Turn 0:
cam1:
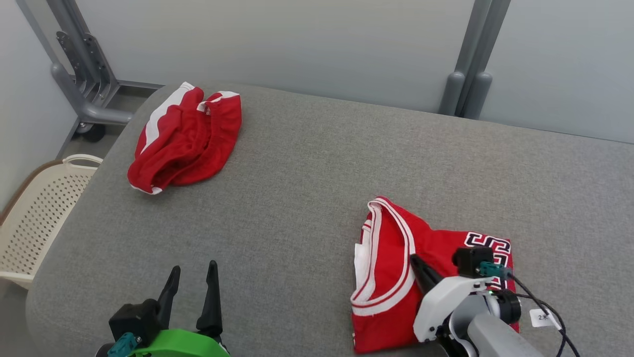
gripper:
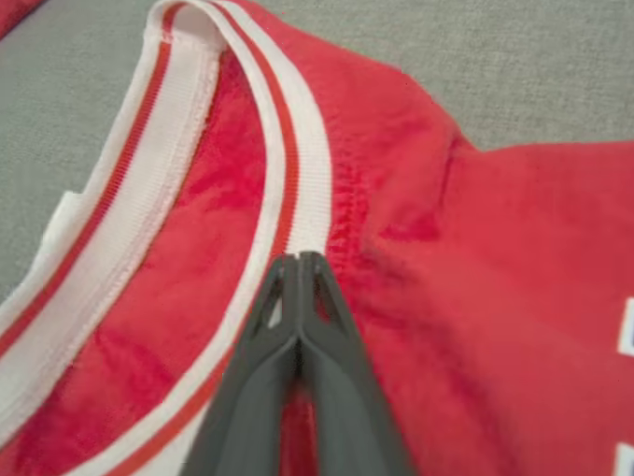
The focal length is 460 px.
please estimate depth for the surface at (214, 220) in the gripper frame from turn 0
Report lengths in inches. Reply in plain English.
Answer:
Approximately 5.6 inches.
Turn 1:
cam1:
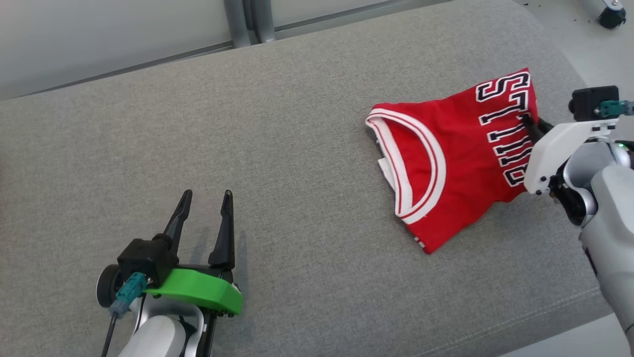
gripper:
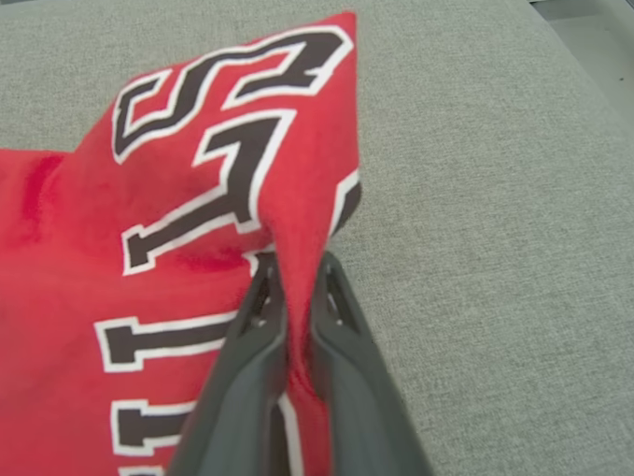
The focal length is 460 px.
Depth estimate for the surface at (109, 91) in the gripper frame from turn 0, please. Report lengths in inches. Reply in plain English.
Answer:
I'd estimate 8.5 inches.
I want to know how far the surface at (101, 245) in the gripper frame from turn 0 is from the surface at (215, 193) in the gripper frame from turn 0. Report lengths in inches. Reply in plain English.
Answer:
It comes to 1.6 inches.
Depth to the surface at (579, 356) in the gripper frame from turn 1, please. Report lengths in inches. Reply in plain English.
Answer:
7.5 inches or so.
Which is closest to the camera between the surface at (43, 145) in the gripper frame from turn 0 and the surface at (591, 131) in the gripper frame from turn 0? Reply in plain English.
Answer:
The surface at (591, 131) in the gripper frame from turn 0 is closer to the camera.
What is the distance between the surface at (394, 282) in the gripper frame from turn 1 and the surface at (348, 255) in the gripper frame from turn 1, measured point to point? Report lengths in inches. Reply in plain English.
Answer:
I get 0.9 inches.
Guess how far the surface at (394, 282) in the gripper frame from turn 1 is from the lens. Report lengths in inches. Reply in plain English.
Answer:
It's about 7.8 inches away.
